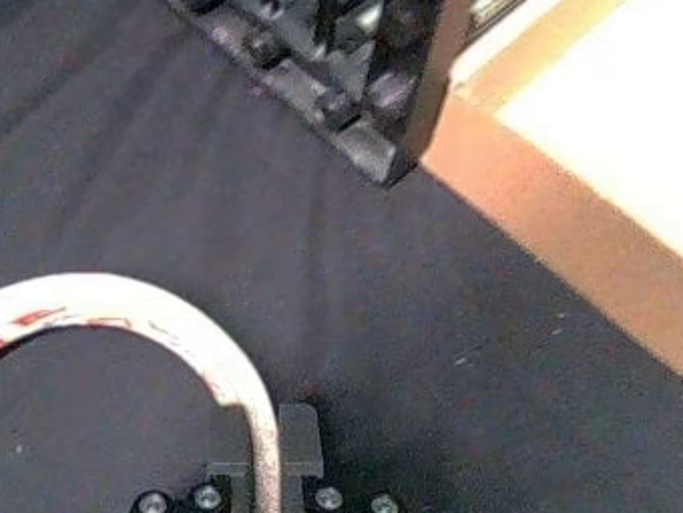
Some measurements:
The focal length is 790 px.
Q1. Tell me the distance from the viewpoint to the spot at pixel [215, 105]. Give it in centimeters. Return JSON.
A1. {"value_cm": 24}

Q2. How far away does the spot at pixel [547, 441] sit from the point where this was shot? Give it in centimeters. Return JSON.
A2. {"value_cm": 20}

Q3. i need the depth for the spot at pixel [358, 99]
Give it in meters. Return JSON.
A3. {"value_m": 0.22}

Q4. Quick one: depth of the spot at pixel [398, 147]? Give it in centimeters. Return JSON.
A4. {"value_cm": 21}

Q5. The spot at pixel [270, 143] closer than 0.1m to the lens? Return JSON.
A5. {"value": false}

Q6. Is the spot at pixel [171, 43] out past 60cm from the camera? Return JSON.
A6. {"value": false}

